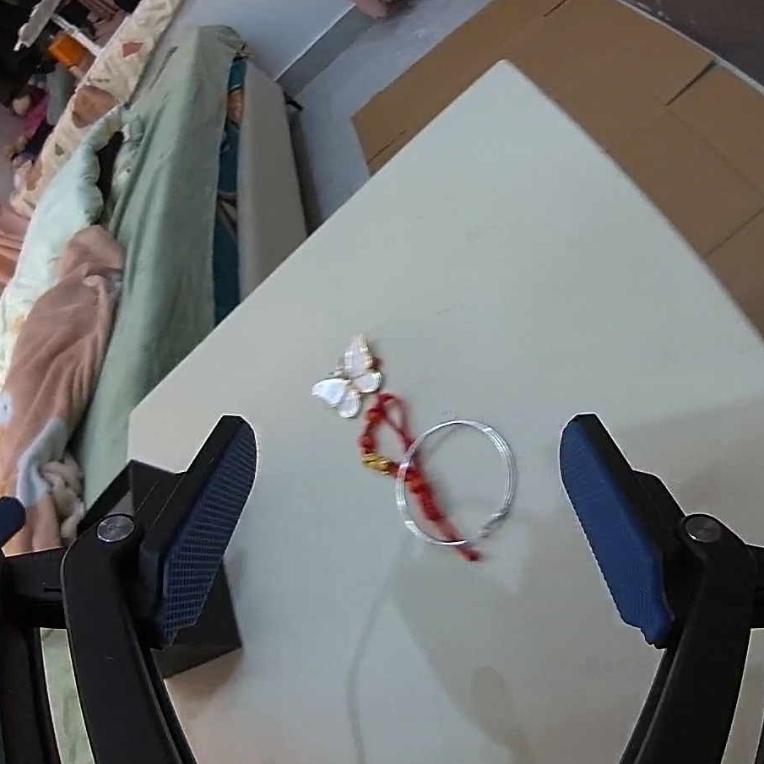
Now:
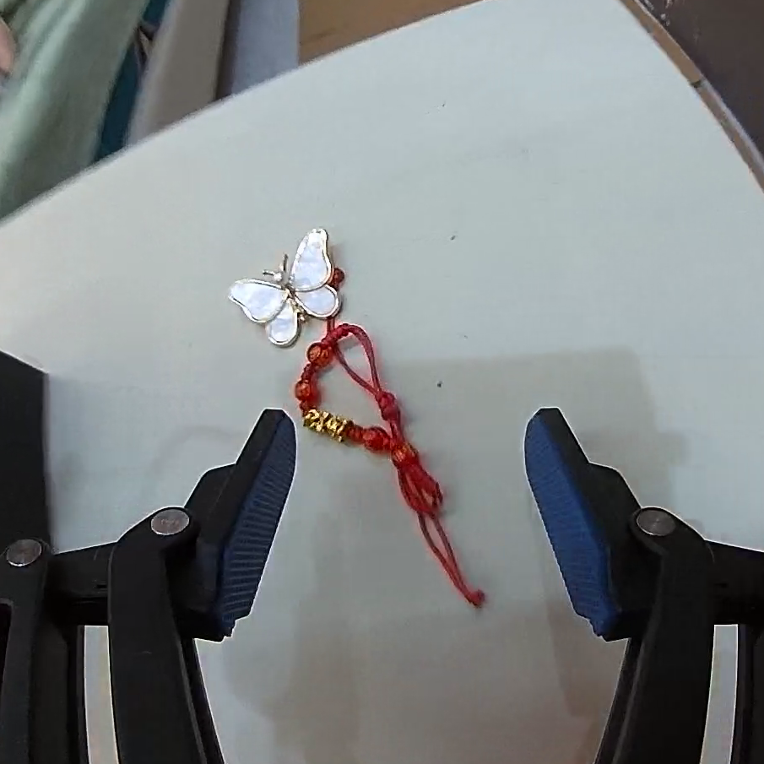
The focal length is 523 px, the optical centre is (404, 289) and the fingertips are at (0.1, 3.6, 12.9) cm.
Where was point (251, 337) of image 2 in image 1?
[331, 416]
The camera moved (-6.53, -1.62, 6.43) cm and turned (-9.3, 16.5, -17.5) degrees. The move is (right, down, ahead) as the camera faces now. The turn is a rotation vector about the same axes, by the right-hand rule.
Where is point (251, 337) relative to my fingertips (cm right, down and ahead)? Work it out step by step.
Same point in image 1: (331, 416)
Lens distortion: small
Corrected for the turn = (331, 416) rotated by (9.3, -16.5, 17.5) degrees = (146, 284)
Disparity in x = 146 − 251 = -105 px
Pixels from centre = 146 − 404 = -258 px
Depth = (focal length × move right − pixels from centre × move ahead) ÷ disparity = (523 × (-6.53) − (-258) × 6.43) ÷ (-105) = (-3415.19 − (-1658.94)) ÷ (-105) = -1756.25 ÷ (-105) = 16.7 cm
Right of the camera ≈ -5.1 cm
Down from the camera ≈ 1.6 cm
Offset = (right, down, depth) − fingertips = (-5.1, 1.6, 16.7) − (0.1, 3.6, 12.9) = (-5.2, -2.0, 3.8) cm
Is that point where the fingertips would close? no
